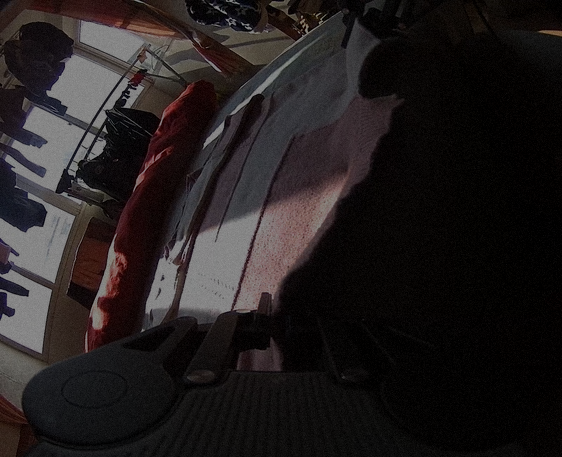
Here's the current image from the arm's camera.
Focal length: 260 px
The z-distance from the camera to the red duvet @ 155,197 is 0.8m.
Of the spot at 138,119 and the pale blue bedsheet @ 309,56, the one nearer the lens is the pale blue bedsheet @ 309,56.
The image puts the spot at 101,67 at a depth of 2.0m.
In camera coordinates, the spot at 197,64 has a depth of 1.9m.
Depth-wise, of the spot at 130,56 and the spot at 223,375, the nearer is the spot at 223,375.
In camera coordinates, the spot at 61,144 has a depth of 1.8m.
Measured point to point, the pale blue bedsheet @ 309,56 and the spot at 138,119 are 1.6m apart.
